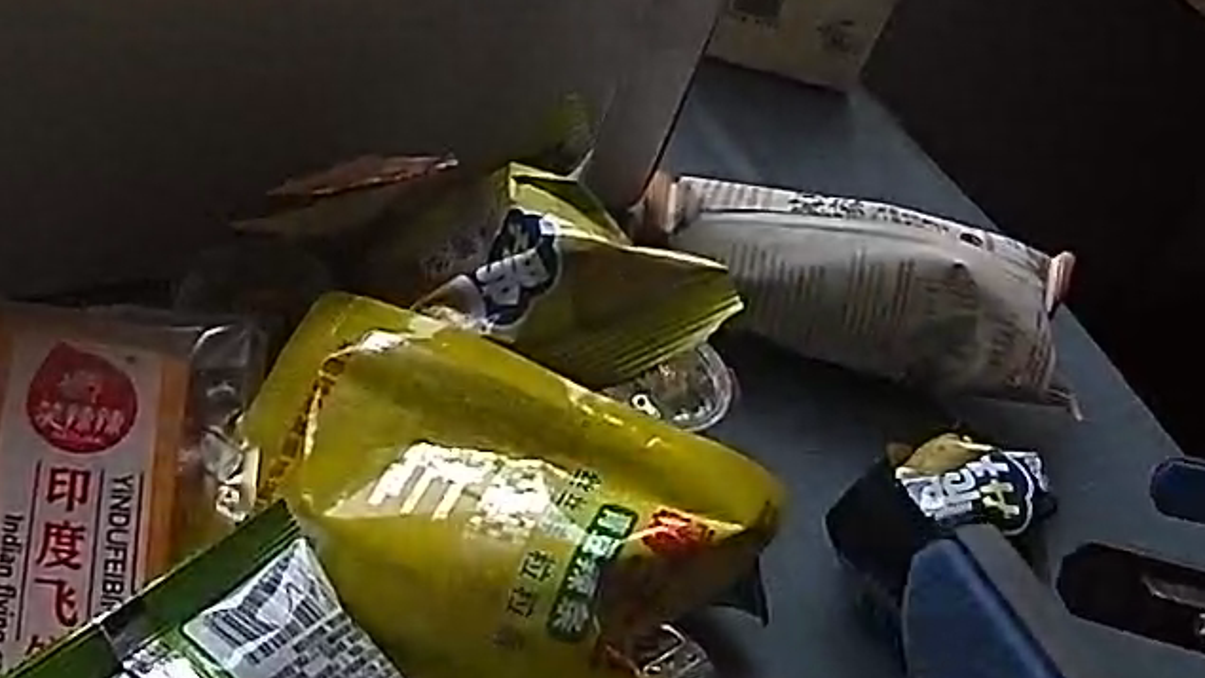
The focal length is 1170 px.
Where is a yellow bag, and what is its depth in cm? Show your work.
Location: (503, 525)
Edge pixels: (242, 424), (666, 619)
Apparent size = √((666 − 242)² + (619 − 424)²) = 467 px
Actual size ≈ 10.8 cm
Distance = focal length × actual size / apparent size = 1170 × 10.8 / 467 = 27.1 cm
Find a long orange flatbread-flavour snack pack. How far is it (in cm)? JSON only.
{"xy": [71, 456], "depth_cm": 24.9}
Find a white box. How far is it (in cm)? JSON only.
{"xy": [59, 61], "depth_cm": 28.0}
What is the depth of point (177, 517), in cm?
24.8
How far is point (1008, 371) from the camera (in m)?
0.355
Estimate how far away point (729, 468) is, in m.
0.261
